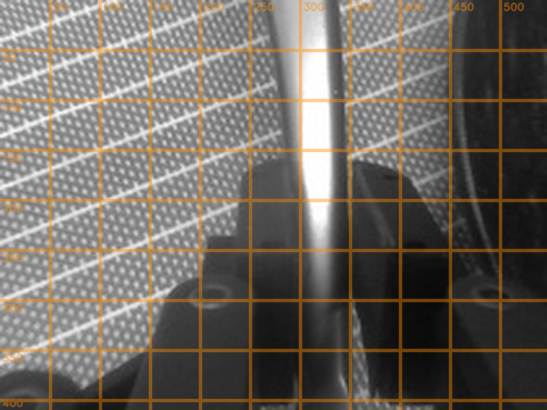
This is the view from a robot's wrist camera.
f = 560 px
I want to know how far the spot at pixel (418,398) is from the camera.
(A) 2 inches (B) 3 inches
B
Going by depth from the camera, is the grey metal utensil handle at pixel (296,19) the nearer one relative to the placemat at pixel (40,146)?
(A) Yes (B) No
A
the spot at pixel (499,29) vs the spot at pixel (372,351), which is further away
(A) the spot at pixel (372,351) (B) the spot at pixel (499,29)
B
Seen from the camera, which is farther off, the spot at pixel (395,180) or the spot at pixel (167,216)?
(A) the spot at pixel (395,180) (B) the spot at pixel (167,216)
B
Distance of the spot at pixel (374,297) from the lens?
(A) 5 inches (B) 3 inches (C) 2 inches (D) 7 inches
B
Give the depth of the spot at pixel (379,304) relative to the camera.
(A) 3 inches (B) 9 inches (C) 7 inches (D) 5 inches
A
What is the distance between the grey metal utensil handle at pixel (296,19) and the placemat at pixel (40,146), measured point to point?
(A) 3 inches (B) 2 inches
A
